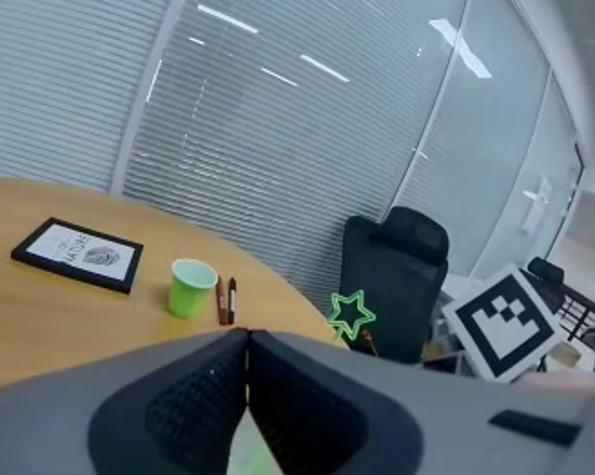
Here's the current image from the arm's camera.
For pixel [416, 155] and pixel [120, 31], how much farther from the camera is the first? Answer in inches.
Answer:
24.6
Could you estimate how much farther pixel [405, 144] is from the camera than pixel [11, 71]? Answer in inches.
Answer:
27.2
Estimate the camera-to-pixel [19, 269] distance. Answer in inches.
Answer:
11.1
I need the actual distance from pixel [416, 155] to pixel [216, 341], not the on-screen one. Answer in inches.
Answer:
49.7
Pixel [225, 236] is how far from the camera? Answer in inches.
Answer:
38.4
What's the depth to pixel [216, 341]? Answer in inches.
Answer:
3.9
